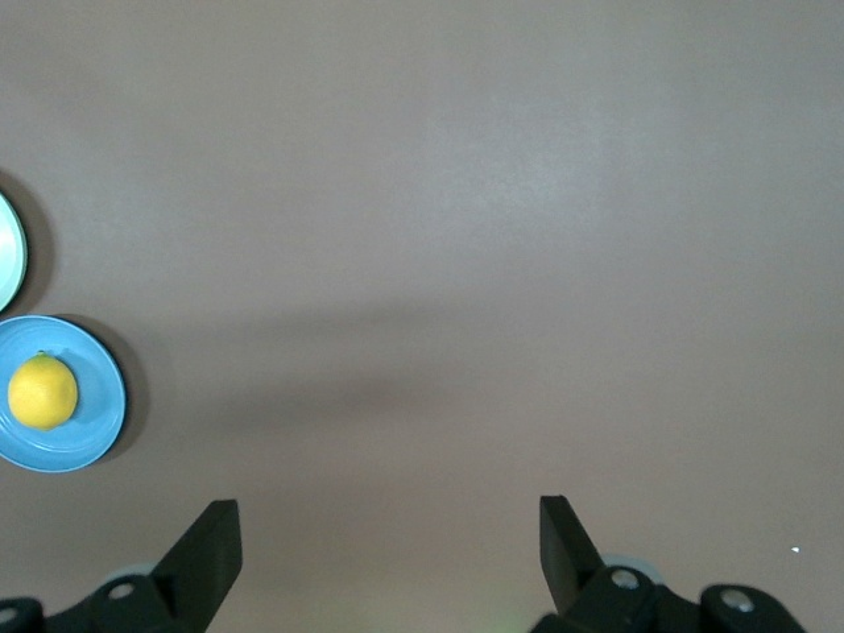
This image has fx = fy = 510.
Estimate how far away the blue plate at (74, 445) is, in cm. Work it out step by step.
Real span ~ 19.0 cm
Edges: (63, 321), (63, 471)
Apparent span = 471 - 321 = 150 px
Distance = focal length * real span / apparent span = 510 * 19.0 / 150 = 64.6 cm
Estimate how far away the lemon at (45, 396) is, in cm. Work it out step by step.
Real span ~ 7.6 cm
Edges: (18, 369), (67, 419)
Apparent span = sqrt((67 - 18)**2 + (419 - 369)**2) = 70 px
Distance = focal length * real span / apparent span = 510 * 7.6 / 70 = 55.4 cm
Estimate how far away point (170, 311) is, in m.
0.616
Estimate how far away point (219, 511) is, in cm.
14.0
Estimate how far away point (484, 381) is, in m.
0.616
